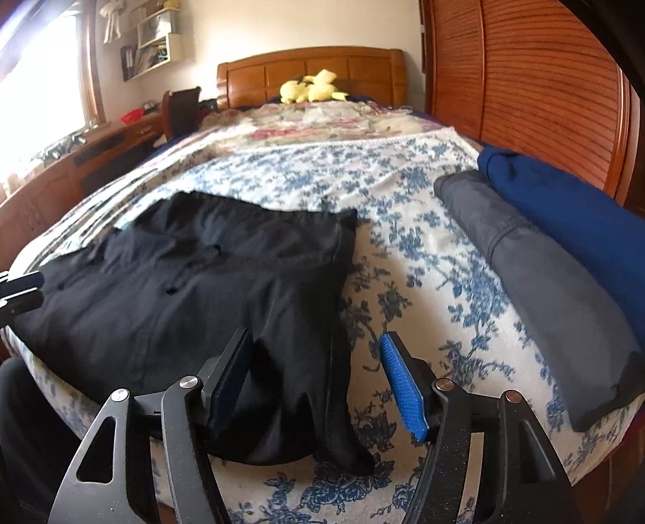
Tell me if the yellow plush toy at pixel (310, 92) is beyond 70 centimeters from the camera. Yes.
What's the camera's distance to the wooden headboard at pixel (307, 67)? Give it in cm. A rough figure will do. 145 centimeters.
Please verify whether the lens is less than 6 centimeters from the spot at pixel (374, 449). No.
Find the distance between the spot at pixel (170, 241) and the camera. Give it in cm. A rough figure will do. 24 centimeters.
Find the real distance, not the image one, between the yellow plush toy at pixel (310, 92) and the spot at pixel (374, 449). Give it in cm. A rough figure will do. 181 centimeters.
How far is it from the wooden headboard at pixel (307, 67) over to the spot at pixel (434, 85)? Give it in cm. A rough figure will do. 92 centimeters.
